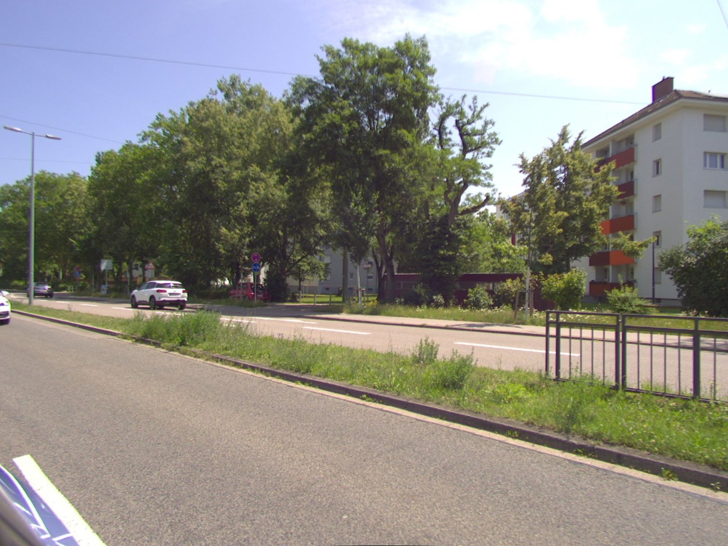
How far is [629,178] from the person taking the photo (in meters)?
37.3

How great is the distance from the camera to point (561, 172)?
88.1 feet

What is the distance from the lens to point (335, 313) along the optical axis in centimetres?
2332

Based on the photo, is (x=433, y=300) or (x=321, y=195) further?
(x=321, y=195)

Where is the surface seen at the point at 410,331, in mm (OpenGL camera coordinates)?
(1494, -1810, -14430)

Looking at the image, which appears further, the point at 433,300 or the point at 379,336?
the point at 433,300

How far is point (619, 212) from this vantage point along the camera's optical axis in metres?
37.9

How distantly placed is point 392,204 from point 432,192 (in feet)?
15.3

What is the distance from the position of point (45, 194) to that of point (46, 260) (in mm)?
12544

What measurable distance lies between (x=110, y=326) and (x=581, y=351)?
1259 centimetres

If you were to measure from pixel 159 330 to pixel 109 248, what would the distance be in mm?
48110

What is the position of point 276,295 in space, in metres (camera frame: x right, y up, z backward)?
(-6.87, -1.79, -36.48)

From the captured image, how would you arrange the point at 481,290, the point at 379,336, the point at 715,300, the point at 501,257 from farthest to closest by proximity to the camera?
the point at 501,257
the point at 481,290
the point at 715,300
the point at 379,336

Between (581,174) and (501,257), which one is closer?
(581,174)

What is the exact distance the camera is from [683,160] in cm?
3068

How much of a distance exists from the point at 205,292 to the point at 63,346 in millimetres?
33120

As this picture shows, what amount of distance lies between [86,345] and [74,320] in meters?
6.53

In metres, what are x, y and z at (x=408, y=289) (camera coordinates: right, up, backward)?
(3.16, -1.11, -31.81)

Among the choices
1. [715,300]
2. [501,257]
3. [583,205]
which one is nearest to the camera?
[715,300]

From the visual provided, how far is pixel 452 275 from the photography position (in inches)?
1033

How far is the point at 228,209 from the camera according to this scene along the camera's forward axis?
39.7 metres

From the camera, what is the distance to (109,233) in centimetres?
5539

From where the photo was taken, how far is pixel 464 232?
87.6 ft
